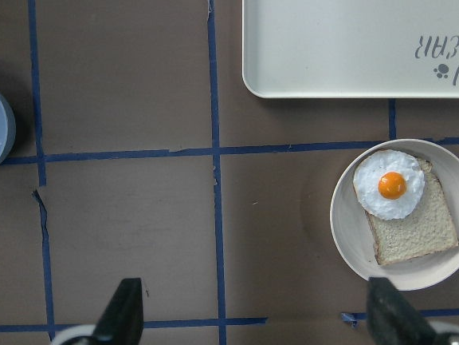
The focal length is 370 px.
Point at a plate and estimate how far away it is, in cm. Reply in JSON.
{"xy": [421, 272], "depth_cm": 49.3}
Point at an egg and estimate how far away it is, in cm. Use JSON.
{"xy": [390, 176], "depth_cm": 46.9}
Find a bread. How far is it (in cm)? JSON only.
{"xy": [426, 232], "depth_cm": 48.5}
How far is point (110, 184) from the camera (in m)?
0.505
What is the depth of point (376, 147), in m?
0.471
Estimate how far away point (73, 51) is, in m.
0.497
